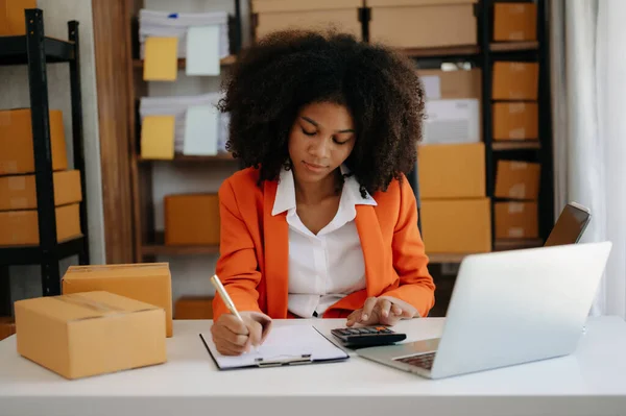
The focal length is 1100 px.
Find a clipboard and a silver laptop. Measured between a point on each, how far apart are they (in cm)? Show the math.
Clipboard: at (282, 349), depth: about 192.4 cm
Silver laptop: at (507, 311), depth: about 175.8 cm
Offset in the image plane: about 37.4 cm
Depth offset = 192.4 - 175.8 = 16.6 cm
Distance = sqrt(offset in the image plane^2 + depth offset^2) = sqrt(37.4^2 + 16.6^2) = 40.9 cm
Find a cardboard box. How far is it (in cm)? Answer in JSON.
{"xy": [90, 333], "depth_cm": 181.2}
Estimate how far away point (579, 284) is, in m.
1.815
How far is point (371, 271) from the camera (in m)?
2.383
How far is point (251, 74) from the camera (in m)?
2.498
